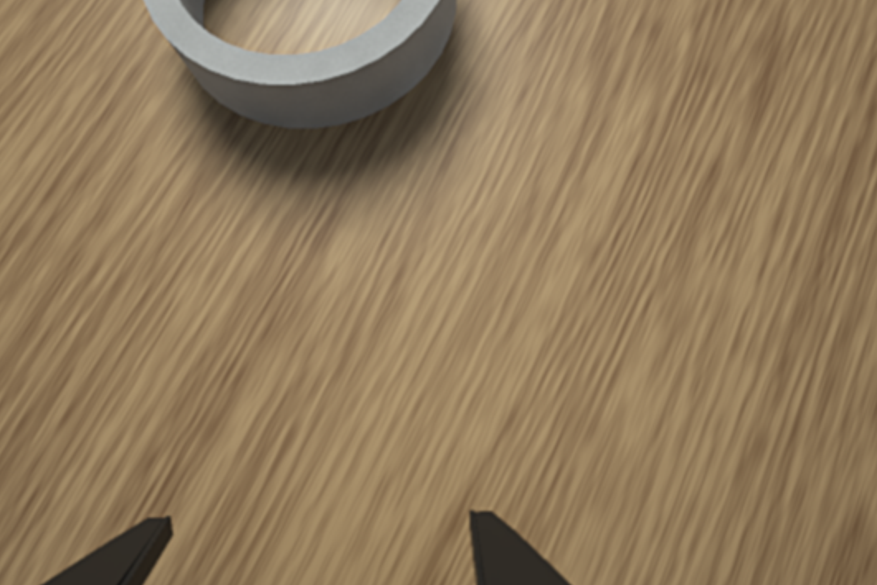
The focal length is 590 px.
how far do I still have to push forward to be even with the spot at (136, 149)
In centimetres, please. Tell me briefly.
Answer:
Looks like 7.5 cm.
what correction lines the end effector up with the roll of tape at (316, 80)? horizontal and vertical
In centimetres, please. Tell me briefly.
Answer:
Jog 0.6 cm left and 9.9 cm up.
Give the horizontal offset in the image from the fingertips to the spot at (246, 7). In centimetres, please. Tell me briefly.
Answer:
My estimate is 3.6 cm left.
